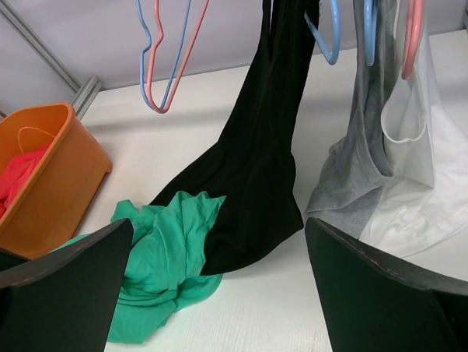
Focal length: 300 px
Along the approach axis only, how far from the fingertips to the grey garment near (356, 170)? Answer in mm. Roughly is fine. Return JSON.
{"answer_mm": 159}

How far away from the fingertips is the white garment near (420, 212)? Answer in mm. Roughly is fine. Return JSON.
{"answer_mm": 379}

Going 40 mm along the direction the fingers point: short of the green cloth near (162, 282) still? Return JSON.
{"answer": true}

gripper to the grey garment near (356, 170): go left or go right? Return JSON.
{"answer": "right"}

